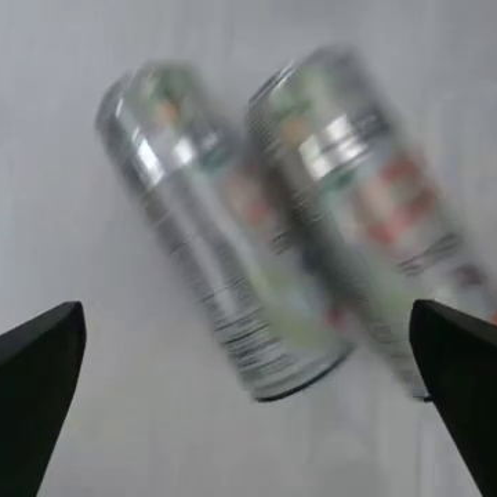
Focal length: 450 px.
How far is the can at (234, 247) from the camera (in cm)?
19.7
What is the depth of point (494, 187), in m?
0.23
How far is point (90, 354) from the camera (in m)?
0.26
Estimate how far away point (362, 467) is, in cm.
23.7
